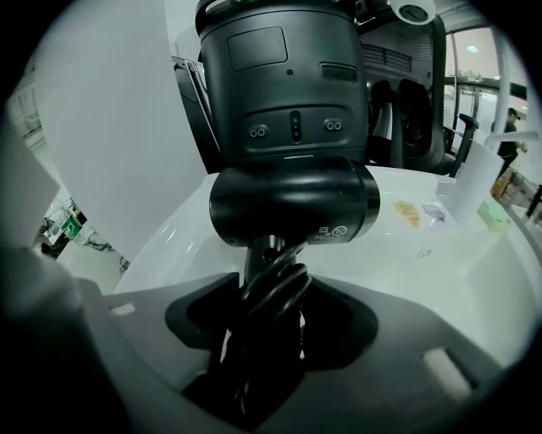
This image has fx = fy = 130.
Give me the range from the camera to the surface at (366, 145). 14.8 inches
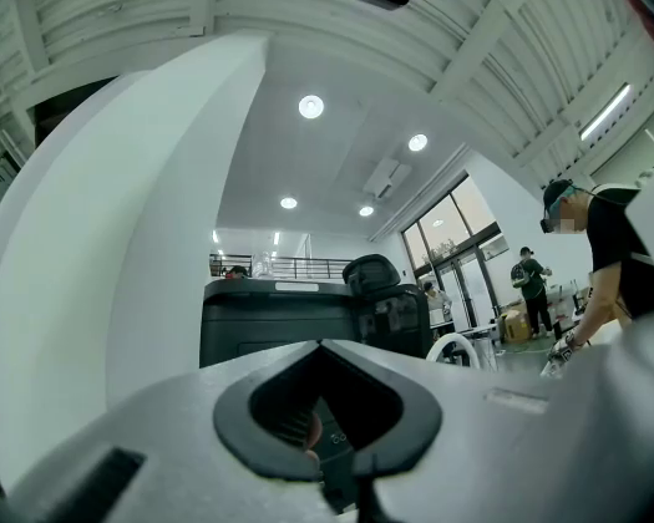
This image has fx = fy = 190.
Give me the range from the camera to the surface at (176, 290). 7.8 inches
